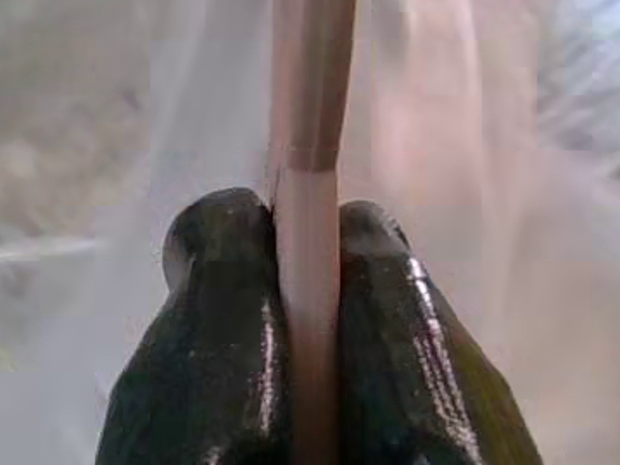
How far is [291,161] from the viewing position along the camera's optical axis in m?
0.075

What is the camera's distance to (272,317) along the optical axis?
6.5 cm

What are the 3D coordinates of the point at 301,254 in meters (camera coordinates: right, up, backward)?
(-0.001, -0.002, -0.071)

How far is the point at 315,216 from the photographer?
73mm

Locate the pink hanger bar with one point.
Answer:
(316,26)

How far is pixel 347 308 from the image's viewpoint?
71 mm

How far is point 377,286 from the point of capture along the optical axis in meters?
0.073

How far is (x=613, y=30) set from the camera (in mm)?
1276

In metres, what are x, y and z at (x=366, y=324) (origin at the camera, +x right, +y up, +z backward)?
(0.006, -0.009, -0.070)

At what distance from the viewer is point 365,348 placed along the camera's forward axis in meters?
0.068

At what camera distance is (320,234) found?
72 mm
